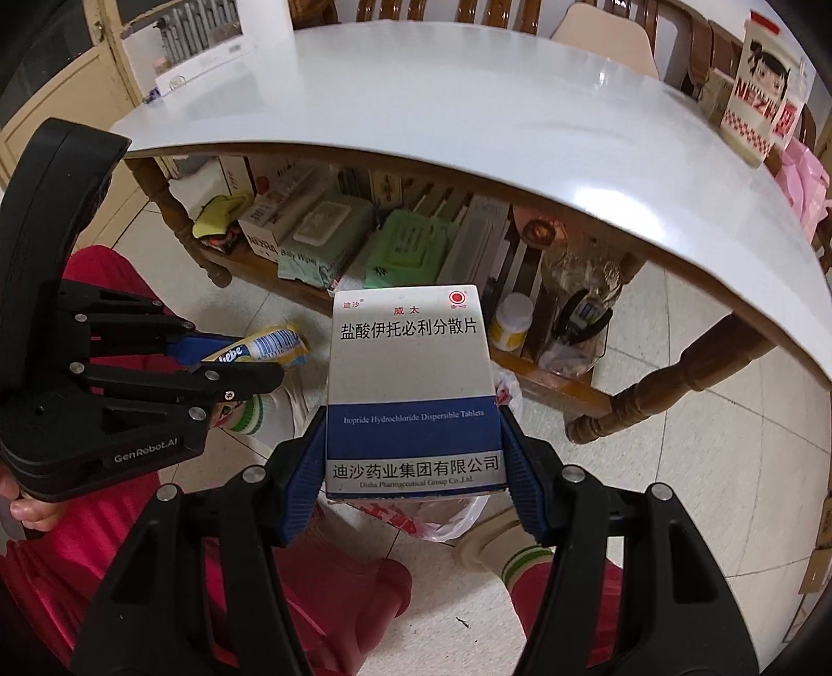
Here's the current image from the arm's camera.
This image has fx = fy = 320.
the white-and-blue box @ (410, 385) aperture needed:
59 mm
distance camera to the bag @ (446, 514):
328 mm
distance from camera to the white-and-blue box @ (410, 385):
111 mm
